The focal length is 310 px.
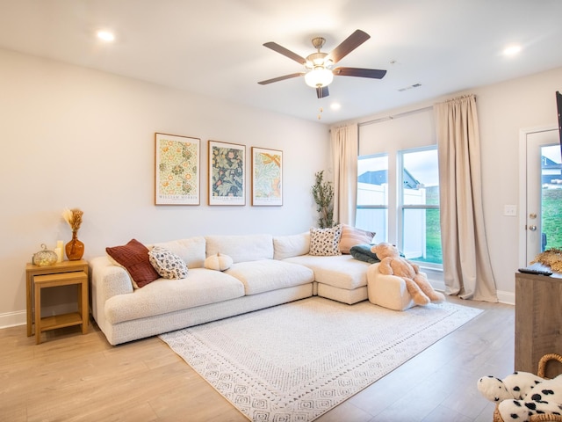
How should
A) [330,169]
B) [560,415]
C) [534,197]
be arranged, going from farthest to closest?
[330,169]
[534,197]
[560,415]

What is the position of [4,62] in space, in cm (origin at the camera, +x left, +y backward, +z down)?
(265, -300, -142)

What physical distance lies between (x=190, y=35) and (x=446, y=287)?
426 centimetres

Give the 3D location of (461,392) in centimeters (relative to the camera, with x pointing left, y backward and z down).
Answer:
(-114, -197, 114)

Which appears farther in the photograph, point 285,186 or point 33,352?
point 285,186

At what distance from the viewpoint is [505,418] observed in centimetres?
126

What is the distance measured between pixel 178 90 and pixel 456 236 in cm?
410

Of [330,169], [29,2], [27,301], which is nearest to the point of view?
[29,2]

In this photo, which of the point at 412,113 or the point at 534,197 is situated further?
the point at 412,113

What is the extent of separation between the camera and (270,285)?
11.6 ft

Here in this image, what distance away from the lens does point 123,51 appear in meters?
3.04

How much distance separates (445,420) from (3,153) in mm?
4142

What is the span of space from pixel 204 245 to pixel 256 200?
124 cm

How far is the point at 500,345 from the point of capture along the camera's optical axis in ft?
8.63

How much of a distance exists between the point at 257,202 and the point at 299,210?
94 centimetres

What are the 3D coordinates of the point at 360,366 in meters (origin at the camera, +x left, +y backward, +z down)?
(-0.58, -2.29, 1.13)

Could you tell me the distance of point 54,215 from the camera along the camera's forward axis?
3.25 m

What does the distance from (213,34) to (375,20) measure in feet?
4.50

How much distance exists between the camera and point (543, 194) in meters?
3.55

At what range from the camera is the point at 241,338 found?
9.10 feet

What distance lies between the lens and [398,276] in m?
3.61

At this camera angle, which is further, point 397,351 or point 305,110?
point 305,110

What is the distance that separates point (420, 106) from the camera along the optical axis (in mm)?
4598
